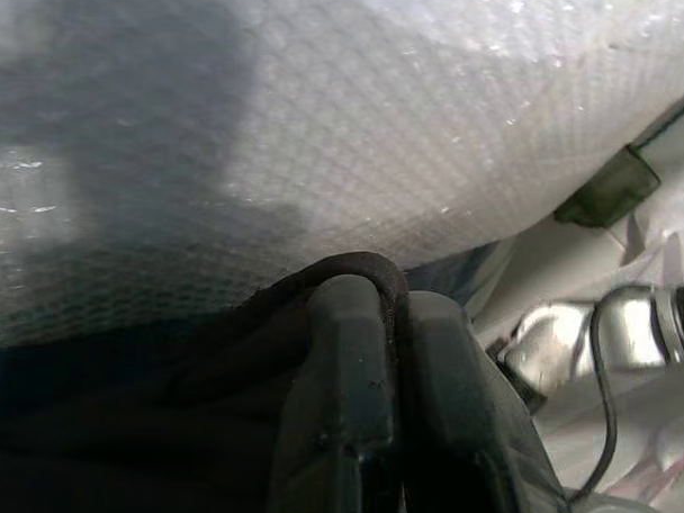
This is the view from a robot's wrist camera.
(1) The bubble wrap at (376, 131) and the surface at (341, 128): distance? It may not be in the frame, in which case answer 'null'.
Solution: 1.6 cm
